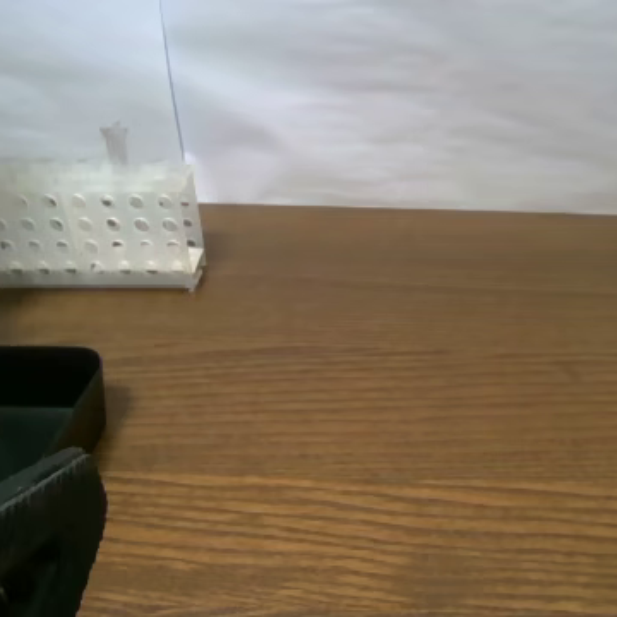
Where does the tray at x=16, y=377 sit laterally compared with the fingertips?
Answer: 226 mm to the left.
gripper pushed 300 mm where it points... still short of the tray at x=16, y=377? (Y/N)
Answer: N.
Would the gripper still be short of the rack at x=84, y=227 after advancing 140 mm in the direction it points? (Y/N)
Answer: Y.
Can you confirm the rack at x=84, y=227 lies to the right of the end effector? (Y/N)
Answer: N.
